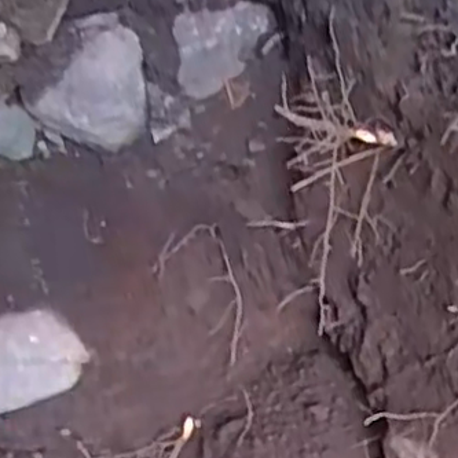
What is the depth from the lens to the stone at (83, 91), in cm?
106.1
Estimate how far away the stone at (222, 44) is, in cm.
110.4
